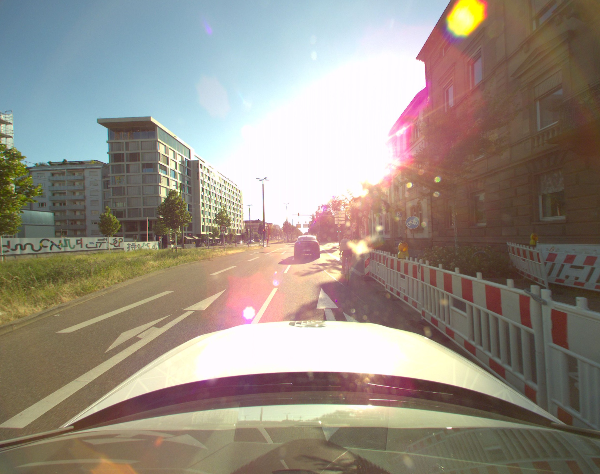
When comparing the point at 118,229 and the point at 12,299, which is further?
the point at 118,229

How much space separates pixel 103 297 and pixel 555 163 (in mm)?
15671

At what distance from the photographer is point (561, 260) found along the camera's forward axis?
237 inches

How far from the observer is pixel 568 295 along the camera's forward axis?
515 cm

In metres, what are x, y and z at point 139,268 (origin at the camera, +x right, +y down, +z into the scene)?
(-8.06, 1.57, 10.99)

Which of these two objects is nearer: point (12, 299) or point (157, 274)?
point (12, 299)

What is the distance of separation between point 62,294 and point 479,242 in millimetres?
17437

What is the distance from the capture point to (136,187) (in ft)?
204

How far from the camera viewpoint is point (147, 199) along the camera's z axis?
62262 millimetres

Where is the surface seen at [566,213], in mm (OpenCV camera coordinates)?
(9481, -781, 8103)

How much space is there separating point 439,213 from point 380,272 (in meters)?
12.1

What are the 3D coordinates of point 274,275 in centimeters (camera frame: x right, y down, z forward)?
(-124, 162, 929)

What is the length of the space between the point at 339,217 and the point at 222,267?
28.7 metres

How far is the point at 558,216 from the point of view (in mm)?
8613

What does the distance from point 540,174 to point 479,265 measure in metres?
5.49

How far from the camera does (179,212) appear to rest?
1798 cm

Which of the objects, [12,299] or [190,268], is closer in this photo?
[12,299]

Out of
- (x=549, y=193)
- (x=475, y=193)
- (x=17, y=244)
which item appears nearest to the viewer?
(x=549, y=193)

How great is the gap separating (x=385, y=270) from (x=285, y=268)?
613 centimetres

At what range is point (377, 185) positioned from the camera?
774 inches

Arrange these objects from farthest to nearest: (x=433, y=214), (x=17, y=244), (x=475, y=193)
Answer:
(x=17, y=244), (x=433, y=214), (x=475, y=193)

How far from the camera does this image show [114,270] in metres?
8.66

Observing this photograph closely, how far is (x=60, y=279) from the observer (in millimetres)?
6416
